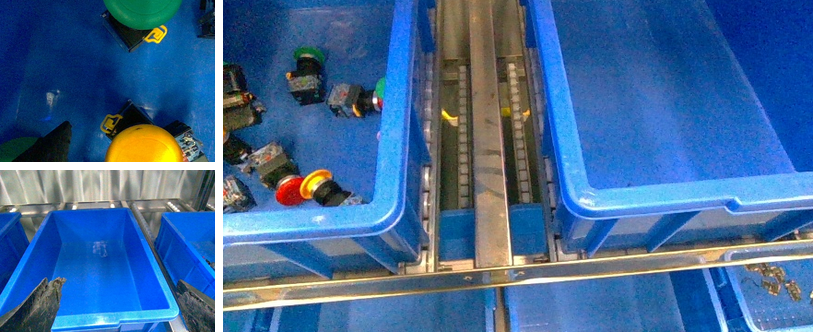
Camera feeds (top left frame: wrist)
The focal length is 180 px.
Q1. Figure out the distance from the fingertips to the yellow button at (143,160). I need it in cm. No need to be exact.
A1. About 2 cm straight-line.

